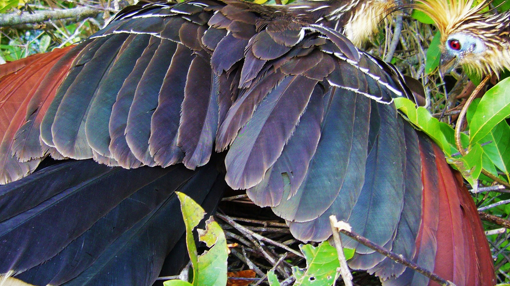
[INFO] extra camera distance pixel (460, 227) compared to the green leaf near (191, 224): 10 centimeters.
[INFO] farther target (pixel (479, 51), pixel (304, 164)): Pixel (479, 51).
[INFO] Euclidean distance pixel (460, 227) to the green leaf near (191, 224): 27 centimeters.
